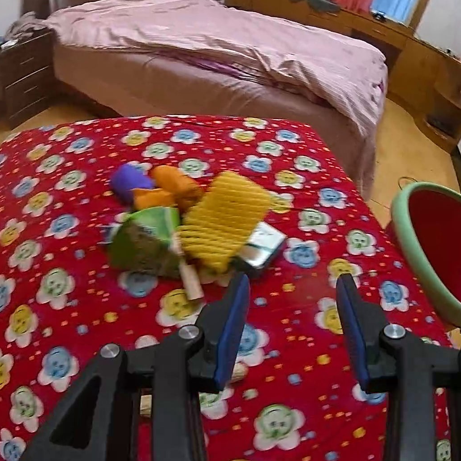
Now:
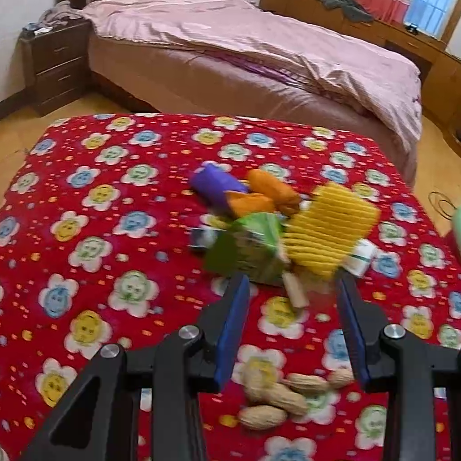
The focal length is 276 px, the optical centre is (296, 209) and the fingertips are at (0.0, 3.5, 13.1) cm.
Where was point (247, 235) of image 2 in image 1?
[139, 229]
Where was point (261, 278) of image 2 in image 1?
[161, 271]
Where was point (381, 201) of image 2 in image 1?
[305, 187]
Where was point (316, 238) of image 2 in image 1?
[211, 229]
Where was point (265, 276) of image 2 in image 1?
[164, 269]
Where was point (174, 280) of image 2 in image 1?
[87, 275]
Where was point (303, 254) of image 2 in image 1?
[196, 246]
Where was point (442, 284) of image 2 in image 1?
[371, 273]
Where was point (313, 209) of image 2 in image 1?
[206, 200]
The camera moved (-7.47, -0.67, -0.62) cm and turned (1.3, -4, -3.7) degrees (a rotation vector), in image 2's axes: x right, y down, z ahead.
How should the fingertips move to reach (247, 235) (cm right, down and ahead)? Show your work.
Match in image 1: (139, 229)
Lens distortion: too large to triangulate
Depth ≈ 20.7 cm
Right of the camera = (x - centre x) * depth / focal length = (247 - 296) * 20.7 / 276 = -3.7 cm
Down from the camera = (y - centre y) * depth / focal length = (235 - 209) * 20.7 / 276 = 1.9 cm
Offset = (right, down, depth) - fingertips = (-3.7, 1.9, 20.7) - (0.0, 3.5, 13.1) = (-3.7, -1.6, 7.6) cm
Between the fingers? no
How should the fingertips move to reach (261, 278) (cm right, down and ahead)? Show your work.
Match in image 1: (161, 271)
Lens distortion: too large to triangulate
Depth ≈ 22.1 cm
Right of the camera ≈ -2.8 cm
Down from the camera ≈ 5.7 cm
Offset = (right, down, depth) - fingertips = (-2.8, 5.7, 22.1) - (0.0, 3.5, 13.1) = (-2.8, 2.2, 9.0) cm
Between the fingers? no
